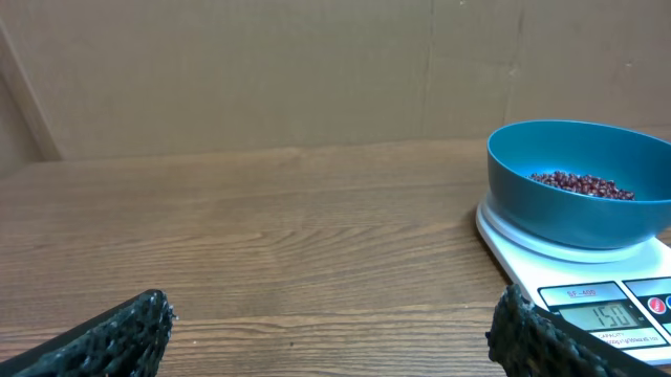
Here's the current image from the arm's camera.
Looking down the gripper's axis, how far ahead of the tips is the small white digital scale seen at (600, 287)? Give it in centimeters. 14.7 cm
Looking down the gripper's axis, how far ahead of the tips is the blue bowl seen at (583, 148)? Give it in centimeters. 28.5 cm
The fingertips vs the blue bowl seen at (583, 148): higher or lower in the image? Lower
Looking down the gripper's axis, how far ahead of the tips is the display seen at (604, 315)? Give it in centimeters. 12.2 cm
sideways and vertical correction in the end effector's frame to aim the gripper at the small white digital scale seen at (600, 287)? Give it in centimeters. Right 22.0 cm and down 12.5 cm
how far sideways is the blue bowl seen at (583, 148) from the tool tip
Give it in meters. Right 0.272 m
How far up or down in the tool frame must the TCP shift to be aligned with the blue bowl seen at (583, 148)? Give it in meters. Down 0.051 m
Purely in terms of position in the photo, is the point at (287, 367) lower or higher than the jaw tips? Lower
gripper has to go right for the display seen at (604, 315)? Yes
